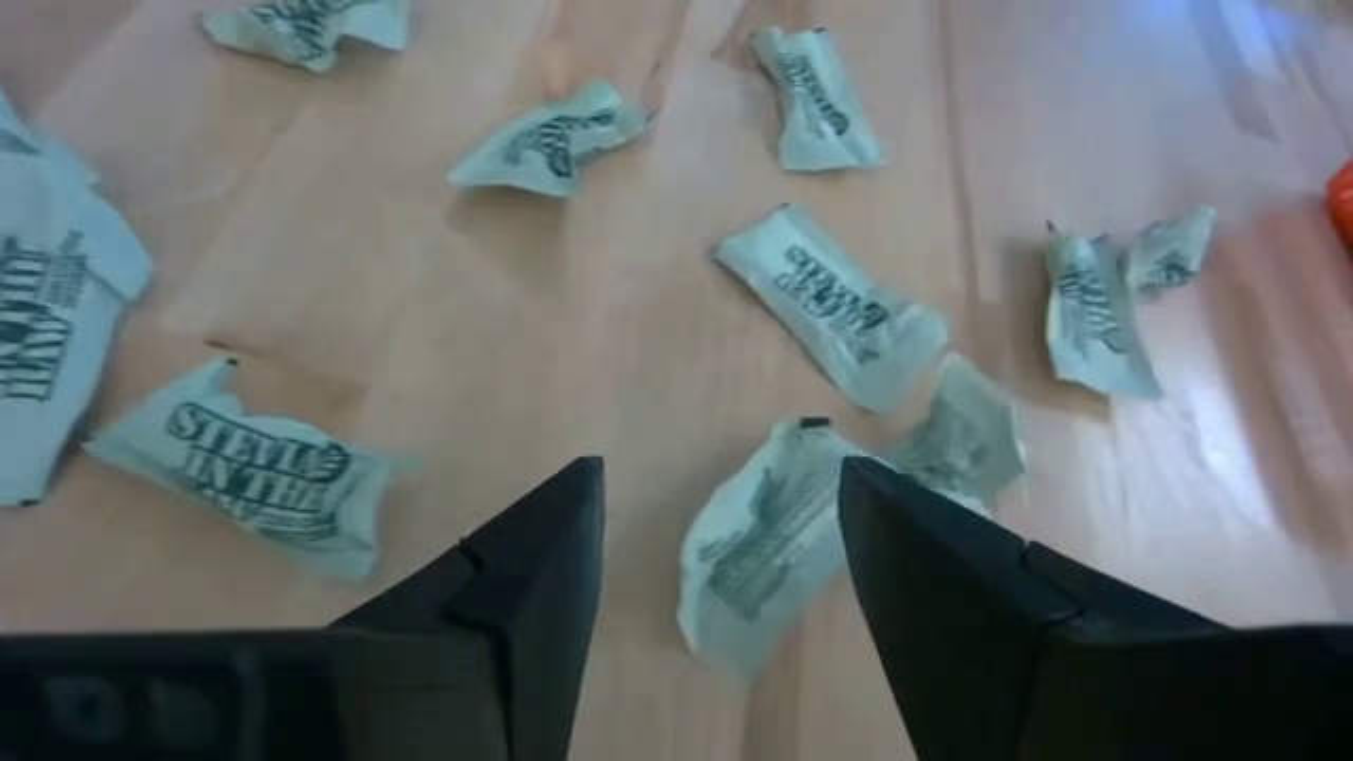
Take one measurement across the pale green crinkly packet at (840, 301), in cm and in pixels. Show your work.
Physical span ≈ 5.9 cm
Endpoints: (761, 222), (918, 379)
Apparent span = sqrt((918 - 761)^2 + (379 - 222)^2) = 222 px
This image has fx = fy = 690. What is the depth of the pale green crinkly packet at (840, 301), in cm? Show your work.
Distance from the camera = focal length * physical span / apparent span = 690 * 5.9 / 222 = 18.3 cm
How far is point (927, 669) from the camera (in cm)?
8.3
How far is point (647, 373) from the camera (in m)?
0.159
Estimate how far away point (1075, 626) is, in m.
0.061
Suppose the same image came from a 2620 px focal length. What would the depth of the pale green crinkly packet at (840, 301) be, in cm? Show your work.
Distance from the camera = focal length * physical span / apparent span = 2620 * 5.9 / 222 = 69.6 cm
